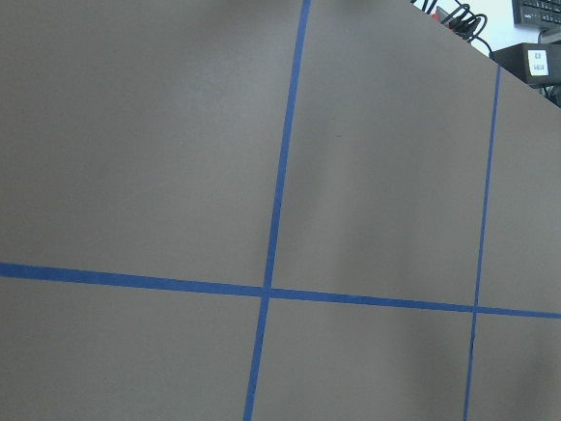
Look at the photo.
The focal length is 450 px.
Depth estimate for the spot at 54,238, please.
34.8cm.
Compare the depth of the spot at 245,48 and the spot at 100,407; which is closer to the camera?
The spot at 100,407.
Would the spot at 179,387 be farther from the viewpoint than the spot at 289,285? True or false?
False.
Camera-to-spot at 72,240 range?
35.5cm.
